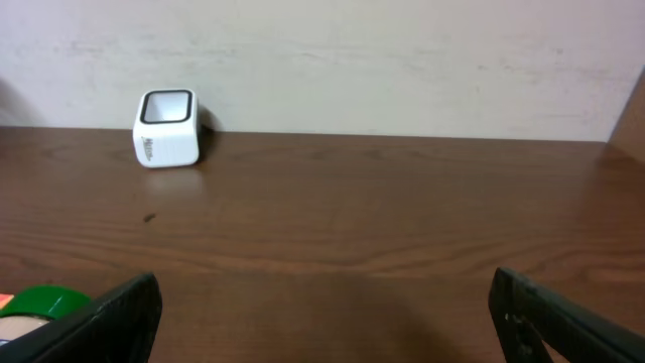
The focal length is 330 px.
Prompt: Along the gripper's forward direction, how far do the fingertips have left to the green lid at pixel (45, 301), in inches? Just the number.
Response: 3.3

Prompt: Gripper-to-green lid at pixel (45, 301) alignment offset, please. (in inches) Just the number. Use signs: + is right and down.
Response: -7.0, +3.4

